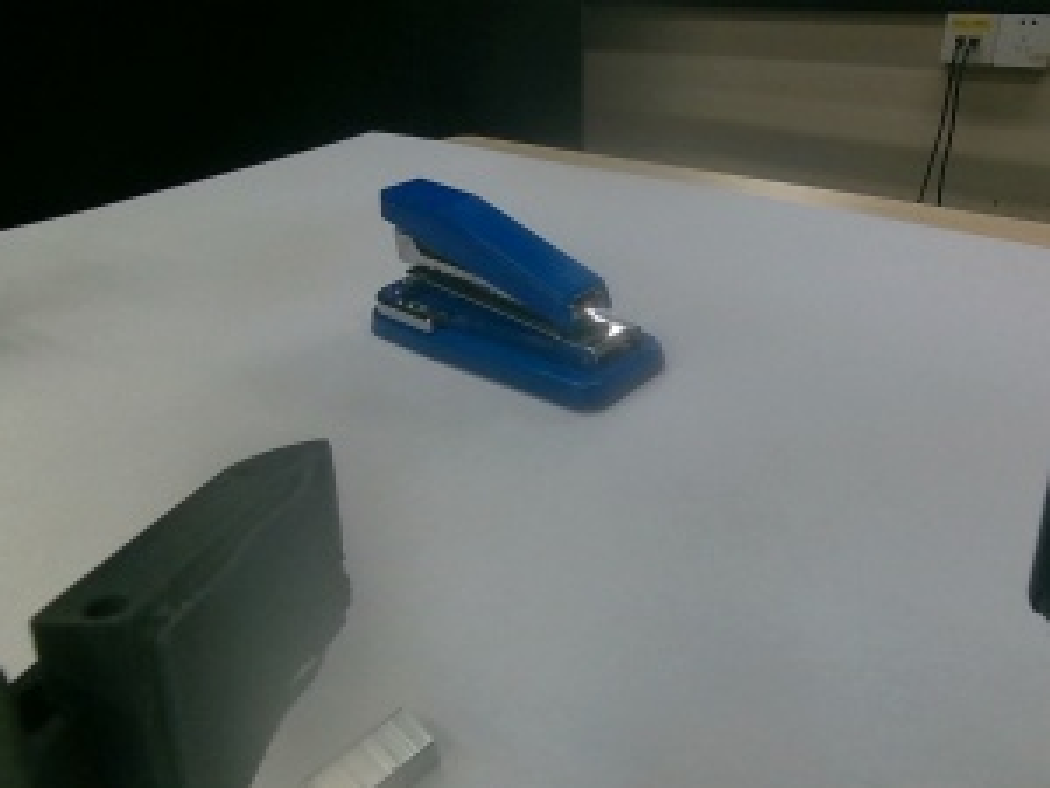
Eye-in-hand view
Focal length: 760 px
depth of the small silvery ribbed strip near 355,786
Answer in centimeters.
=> I'd say 15.1 centimeters.
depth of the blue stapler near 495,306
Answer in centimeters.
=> I'd say 30.3 centimeters.
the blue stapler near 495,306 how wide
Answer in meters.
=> Around 0.059 meters across.
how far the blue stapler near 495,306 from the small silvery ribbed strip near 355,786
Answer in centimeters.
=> The distance is about 19.3 centimeters.
